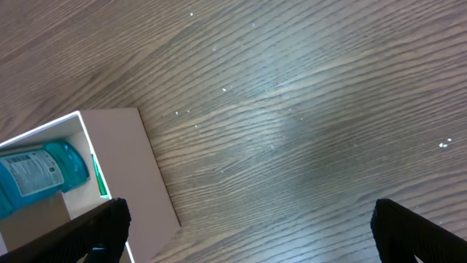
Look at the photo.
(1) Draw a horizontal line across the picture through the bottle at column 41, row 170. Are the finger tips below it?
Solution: Yes.
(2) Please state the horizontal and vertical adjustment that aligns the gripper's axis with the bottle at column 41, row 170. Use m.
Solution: It's 0.272 m left and 0.129 m down.
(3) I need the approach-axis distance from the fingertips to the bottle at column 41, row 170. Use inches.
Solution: About 7.9 in, forward only.
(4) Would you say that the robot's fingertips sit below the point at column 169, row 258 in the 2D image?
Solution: No.
